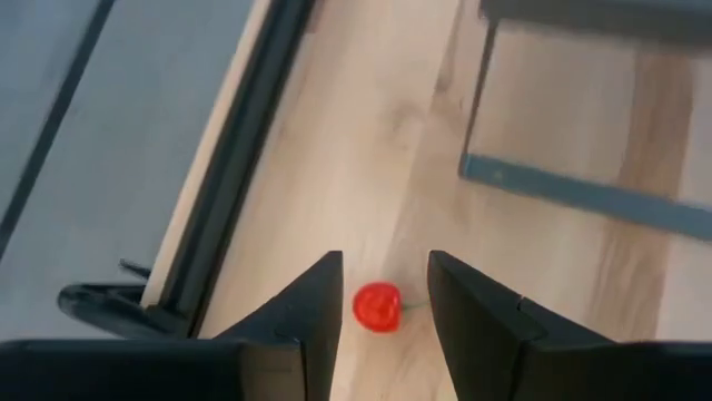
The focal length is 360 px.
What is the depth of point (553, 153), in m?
0.189
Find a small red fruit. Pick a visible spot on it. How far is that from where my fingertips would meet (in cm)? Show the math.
Where the fingertips would meet: at (391, 267), depth ≈ 11.0 cm
Small red fruit: at (378, 306), depth ≈ 17.9 cm
Ahead = object depth - fingertip depth = 17.9 - 11.0 = 6.9 cm
Right of the fingertips ≈ 0.0 cm
Down from the fingertips ≈ 3.2 cm
Total distance = √(ahead² + right² + down²) = √(6.9² + 0.0² + 3.2²) = 7.6 cm
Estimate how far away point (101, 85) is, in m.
1.122
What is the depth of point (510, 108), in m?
0.198
